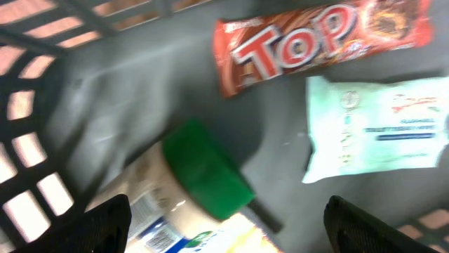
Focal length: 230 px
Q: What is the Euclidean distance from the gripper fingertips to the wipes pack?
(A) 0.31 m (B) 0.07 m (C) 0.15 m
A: C
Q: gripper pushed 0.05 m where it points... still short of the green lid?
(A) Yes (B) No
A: B
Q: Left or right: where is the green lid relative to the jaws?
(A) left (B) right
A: A
